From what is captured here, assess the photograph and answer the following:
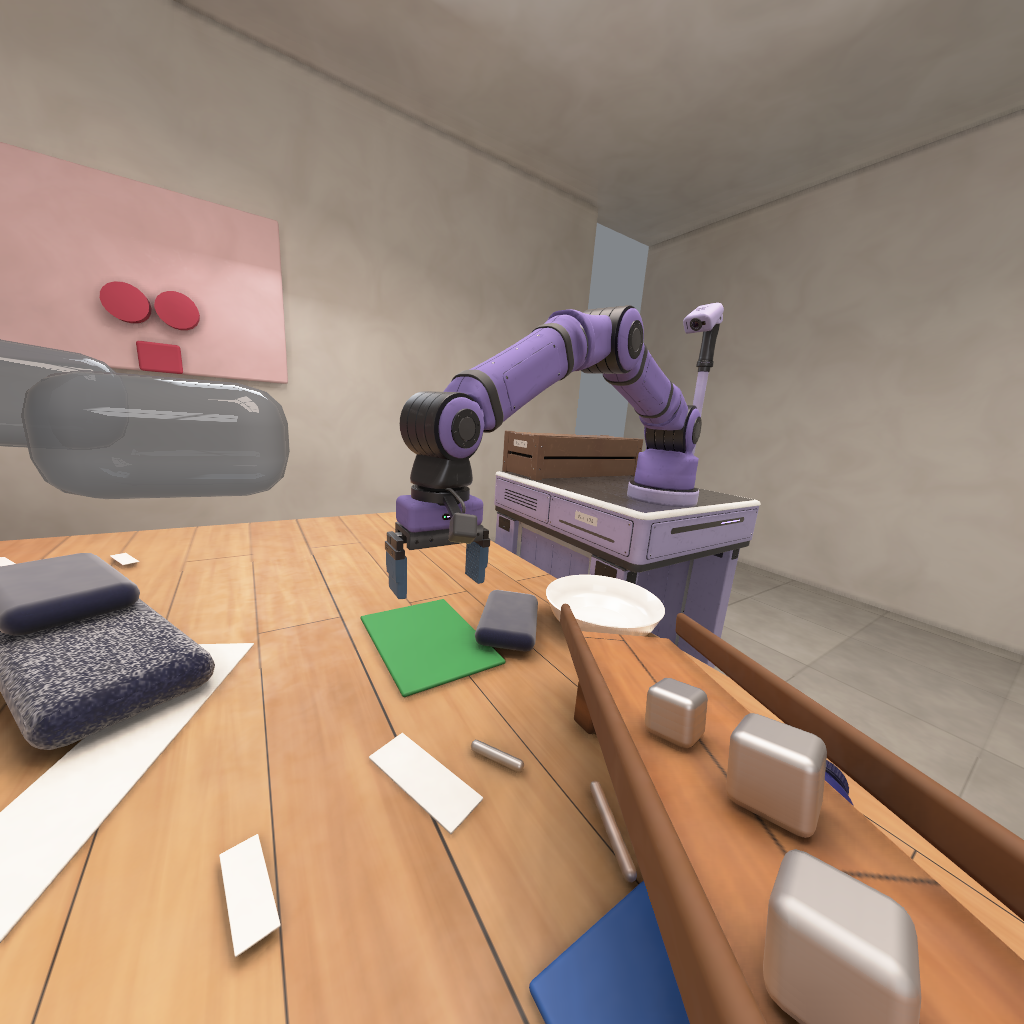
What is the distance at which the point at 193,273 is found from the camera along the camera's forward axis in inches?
83.97

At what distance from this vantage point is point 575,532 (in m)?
1.13

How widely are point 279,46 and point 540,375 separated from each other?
3.09m

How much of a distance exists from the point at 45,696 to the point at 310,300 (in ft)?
8.75

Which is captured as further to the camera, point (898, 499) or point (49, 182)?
point (898, 499)

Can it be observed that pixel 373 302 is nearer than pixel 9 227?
No

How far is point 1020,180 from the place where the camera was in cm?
220.7

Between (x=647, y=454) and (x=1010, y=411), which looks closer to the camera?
(x=647, y=454)

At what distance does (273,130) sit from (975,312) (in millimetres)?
4226

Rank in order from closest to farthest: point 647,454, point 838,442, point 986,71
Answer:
point 647,454 → point 986,71 → point 838,442

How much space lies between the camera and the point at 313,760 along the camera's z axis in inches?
18.48

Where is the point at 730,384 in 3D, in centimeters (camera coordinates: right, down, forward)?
(198.1, -115.6, 359.2)

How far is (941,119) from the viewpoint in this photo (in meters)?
2.29

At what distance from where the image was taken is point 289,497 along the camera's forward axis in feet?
8.85

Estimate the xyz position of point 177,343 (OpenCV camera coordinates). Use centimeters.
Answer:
(-182.6, -92.0, 216.3)

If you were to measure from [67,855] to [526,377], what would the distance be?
655 mm

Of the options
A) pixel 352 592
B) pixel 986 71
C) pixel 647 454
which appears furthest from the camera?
pixel 986 71

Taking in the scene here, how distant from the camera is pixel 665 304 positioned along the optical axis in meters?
4.07

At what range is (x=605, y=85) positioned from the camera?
2226 millimetres

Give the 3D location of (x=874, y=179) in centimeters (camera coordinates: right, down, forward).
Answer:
(247.0, -226.6, 270.0)

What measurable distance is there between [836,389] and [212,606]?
3875mm

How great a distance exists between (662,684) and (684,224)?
4.61 m

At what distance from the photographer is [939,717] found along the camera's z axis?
1739 millimetres
